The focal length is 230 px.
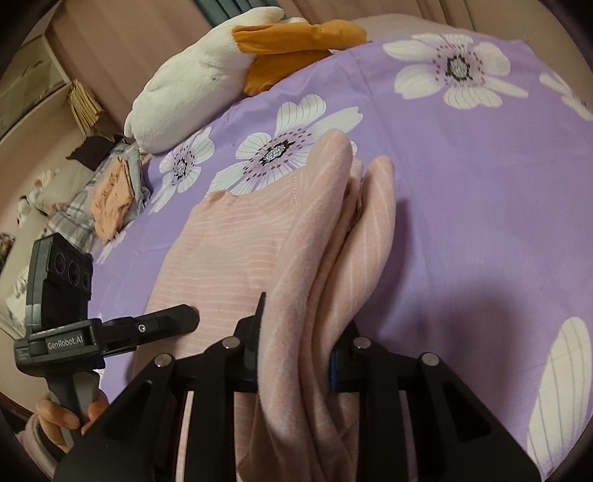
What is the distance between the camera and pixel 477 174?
0.130 m

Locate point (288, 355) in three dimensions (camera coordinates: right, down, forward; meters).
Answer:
(-0.003, 0.034, 0.062)

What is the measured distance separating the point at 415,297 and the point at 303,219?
0.255ft

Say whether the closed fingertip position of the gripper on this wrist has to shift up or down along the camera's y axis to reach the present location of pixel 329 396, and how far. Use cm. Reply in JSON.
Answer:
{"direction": "down", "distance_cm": 2.1}

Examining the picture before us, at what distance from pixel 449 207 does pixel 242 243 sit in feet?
0.489

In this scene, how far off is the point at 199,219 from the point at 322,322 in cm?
17.3

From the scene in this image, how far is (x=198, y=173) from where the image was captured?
408mm

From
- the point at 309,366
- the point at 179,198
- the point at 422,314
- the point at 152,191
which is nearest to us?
the point at 309,366

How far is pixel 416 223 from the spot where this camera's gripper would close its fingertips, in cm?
9.1

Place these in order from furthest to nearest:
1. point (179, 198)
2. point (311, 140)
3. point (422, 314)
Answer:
point (179, 198), point (311, 140), point (422, 314)

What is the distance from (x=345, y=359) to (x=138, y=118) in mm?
636

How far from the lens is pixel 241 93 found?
0.394m

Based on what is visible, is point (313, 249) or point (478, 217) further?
point (478, 217)

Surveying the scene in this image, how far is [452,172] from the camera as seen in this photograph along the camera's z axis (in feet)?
0.468

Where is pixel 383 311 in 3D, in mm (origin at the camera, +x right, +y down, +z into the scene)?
(46, 37, 112)

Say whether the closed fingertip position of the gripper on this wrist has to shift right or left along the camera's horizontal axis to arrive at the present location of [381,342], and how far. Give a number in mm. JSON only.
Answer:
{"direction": "right", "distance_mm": 41}

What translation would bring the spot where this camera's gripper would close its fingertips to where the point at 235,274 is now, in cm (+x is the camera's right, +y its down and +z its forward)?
(-4.2, -1.5, 1.6)

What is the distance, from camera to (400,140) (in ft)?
0.637

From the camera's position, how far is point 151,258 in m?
0.295

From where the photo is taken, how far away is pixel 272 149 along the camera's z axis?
1.012 ft

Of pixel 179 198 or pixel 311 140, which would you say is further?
pixel 179 198

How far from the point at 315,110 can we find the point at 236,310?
1.060 feet

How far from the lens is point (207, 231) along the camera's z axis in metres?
0.189

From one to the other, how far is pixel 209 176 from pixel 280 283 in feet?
1.154

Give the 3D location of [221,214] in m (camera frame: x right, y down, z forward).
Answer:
(-0.067, -0.025, 0.193)

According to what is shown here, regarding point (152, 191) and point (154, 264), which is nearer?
point (154, 264)

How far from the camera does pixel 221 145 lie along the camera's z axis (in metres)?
0.407
